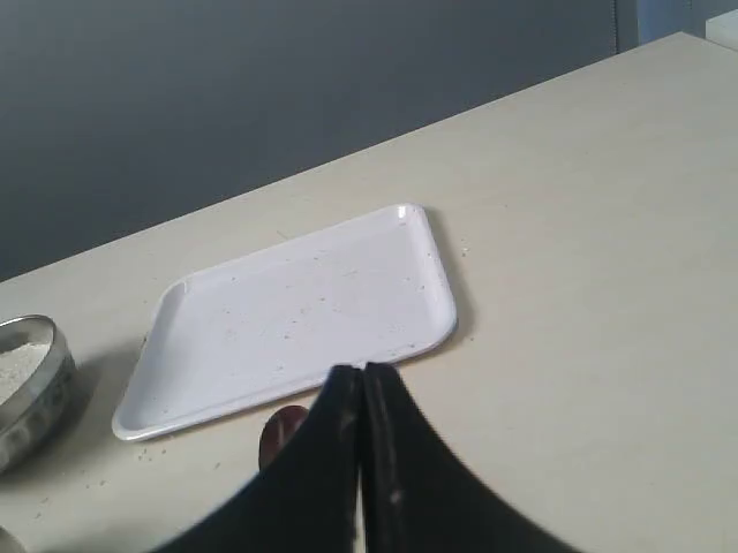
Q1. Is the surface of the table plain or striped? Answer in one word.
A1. Plain

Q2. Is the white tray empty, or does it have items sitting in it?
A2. It is empty

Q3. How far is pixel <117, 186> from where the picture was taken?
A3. Estimated at 32.6 inches.

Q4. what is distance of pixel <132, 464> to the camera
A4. It's roughly 15.1 inches from the lens.

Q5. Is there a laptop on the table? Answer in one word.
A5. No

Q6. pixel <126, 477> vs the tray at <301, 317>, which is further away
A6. The farther one is the tray at <301, 317>.

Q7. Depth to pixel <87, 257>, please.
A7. Somewhere near 27.2 inches.

